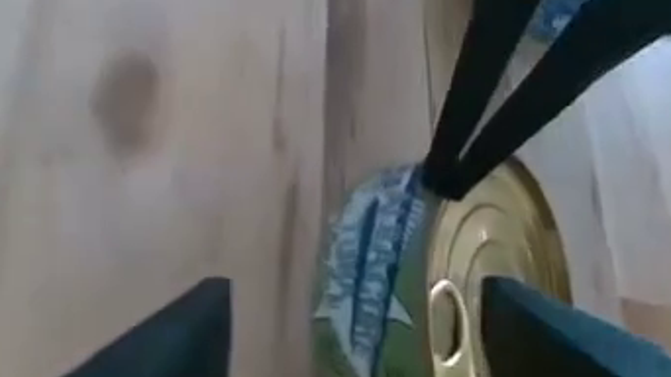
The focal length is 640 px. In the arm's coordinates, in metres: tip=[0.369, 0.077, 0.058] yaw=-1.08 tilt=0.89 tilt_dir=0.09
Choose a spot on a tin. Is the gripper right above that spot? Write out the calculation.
Tin: at (438, 338)
Going straight down, the gripper lands at: (226, 370)
Offset right in the picture ≈ 0.029 m
Offset up in the picture ≈ 0.001 m
Picture right, in the arm's axes = (cos(yaw), sin(yaw)) = (cos(-1.08), sin(-1.08)) = (0.471, -0.882)
Picture up, in the arm's axes = (-sin(yaw), cos(yaw)) = (0.882, 0.471)
Move = offset right × picture right + offset up × picture up = 0.029 × (0.471, -0.882) + 0.001 × (0.882, 0.471) = (0.015, -0.025) m
Target = tip + move = (0.369, 0.077) + (0.015, -0.025) = (0.384, 0.052) m
Length of the move = √(0.015² + (-0.025)²) = 0.029 m
Lined up (within 0.02 m)? 0.029 ≥ 0.02, so no
